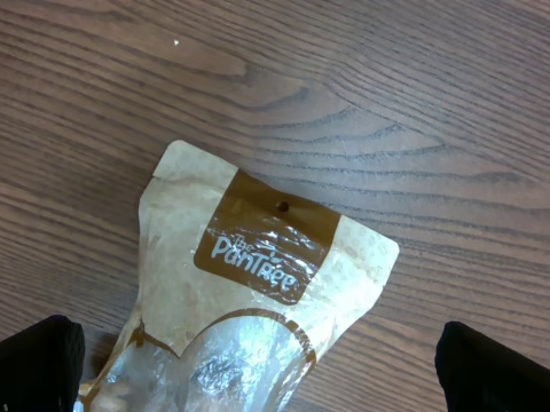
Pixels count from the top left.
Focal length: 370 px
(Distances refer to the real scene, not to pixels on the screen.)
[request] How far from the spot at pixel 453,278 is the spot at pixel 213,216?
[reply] About 163 millimetres.
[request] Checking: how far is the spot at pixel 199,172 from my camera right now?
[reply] Depth: 219 millimetres.
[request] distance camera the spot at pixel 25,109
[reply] It's 219 millimetres away.
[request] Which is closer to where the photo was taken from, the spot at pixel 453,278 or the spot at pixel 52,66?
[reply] That's the spot at pixel 52,66.
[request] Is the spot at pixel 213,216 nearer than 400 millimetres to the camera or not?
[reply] Yes.
